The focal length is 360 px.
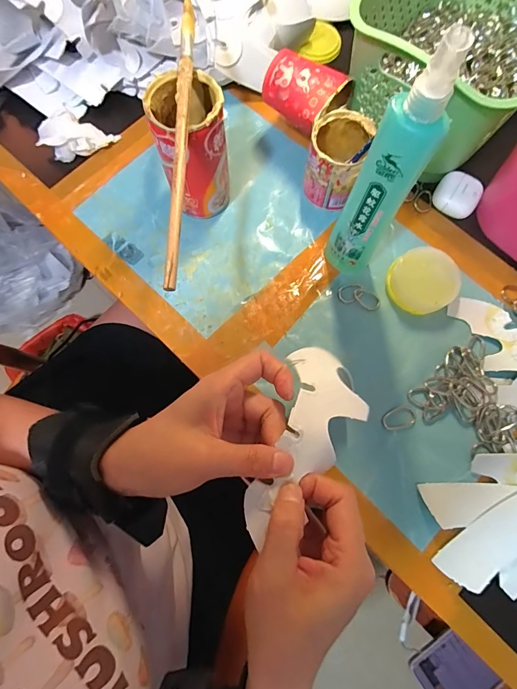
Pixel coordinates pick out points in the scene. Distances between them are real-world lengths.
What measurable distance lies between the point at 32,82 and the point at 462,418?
62.1 centimetres

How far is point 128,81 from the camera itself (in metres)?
0.44

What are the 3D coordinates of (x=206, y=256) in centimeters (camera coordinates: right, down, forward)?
(-5.6, -9.6, 39.2)

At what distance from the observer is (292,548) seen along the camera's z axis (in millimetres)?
198

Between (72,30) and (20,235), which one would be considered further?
(20,235)

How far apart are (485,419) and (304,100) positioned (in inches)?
14.06

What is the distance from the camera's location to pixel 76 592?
218 mm

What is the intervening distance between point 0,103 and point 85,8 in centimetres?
16.0

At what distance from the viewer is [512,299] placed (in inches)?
14.80

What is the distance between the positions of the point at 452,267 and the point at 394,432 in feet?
0.56

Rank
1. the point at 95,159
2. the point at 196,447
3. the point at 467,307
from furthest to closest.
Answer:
the point at 95,159
the point at 467,307
the point at 196,447

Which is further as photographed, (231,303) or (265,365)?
(231,303)

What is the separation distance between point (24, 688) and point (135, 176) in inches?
17.17

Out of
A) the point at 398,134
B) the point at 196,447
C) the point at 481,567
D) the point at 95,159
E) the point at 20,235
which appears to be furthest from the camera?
the point at 20,235

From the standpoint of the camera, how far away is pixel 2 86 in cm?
43.0

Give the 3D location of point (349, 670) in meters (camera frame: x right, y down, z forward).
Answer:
(0.244, 0.878, 0.966)

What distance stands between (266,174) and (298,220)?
2.74 inches

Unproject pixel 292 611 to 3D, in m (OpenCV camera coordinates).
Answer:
(0.018, 0.143, 0.192)

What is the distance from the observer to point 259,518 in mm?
227

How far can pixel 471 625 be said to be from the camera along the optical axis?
304 millimetres

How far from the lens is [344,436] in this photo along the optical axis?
1.136 ft

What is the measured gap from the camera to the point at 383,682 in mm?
962

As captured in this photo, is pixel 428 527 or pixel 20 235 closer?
pixel 428 527
